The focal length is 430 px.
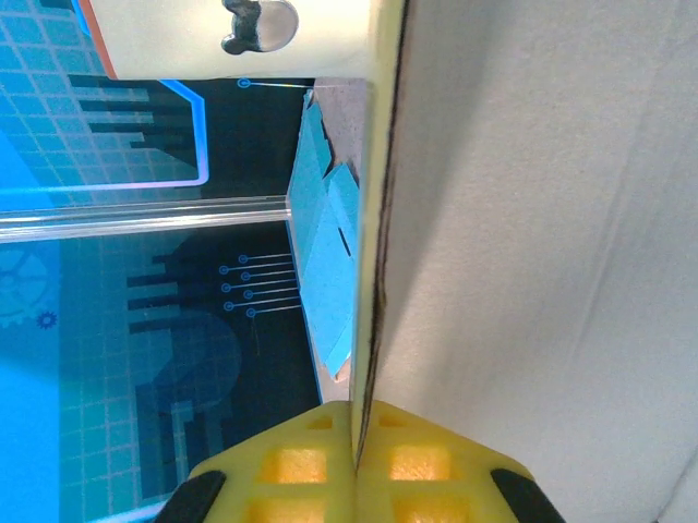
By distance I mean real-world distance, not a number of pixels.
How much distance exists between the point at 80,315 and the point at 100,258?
4.24 inches

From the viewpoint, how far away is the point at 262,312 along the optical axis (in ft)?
2.662

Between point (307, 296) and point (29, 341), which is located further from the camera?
point (29, 341)

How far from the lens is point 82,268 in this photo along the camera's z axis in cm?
75.4

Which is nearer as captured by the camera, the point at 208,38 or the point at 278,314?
the point at 208,38

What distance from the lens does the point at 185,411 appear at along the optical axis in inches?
28.08

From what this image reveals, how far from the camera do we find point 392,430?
75 mm

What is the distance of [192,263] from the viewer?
2.659ft

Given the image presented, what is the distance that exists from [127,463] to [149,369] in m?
0.146

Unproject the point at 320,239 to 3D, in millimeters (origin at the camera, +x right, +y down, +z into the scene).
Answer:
(-39, -34, 546)

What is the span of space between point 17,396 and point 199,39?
0.695 m

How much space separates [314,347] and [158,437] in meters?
0.290

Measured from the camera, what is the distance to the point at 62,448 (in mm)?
649

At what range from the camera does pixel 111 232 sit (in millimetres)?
784

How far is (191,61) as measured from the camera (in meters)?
0.246

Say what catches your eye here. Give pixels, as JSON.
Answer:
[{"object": "thin box panel", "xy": [545, 218]}]

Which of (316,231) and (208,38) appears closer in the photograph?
(208,38)

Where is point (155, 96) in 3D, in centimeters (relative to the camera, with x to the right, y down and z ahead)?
(-26.3, -22.8, 57.0)
